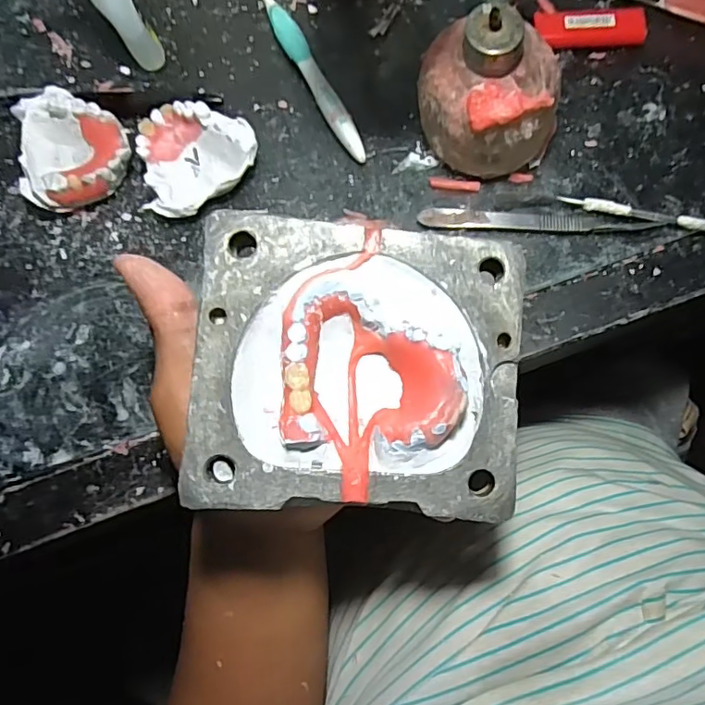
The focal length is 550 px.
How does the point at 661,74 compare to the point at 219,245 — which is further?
the point at 661,74

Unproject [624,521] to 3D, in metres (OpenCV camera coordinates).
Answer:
(0.150, 0.093, 0.270)

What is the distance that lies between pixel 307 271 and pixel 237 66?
0.21 meters

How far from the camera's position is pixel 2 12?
40.6 cm

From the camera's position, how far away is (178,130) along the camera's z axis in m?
0.34

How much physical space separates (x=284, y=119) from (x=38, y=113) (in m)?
0.13

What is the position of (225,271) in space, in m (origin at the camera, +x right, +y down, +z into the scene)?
(-0.046, -0.030, 0.228)

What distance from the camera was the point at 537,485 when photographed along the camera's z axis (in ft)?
0.96

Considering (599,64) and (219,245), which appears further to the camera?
(599,64)

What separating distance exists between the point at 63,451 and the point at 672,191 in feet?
1.21

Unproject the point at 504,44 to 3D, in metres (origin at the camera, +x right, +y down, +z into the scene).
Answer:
(0.075, -0.145, 0.265)

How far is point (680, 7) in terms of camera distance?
32.1 cm

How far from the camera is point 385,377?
0.23 m

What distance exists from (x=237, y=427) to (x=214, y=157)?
0.19 m

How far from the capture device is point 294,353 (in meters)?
0.22

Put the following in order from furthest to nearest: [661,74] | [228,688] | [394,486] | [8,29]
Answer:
[8,29] > [661,74] > [228,688] > [394,486]

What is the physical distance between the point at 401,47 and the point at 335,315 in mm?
221

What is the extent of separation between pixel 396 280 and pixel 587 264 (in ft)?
0.46

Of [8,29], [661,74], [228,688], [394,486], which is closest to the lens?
[394,486]

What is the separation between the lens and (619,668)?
213mm

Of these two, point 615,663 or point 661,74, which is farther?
point 661,74

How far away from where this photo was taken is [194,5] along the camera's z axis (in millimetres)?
386

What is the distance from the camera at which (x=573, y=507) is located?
278 millimetres
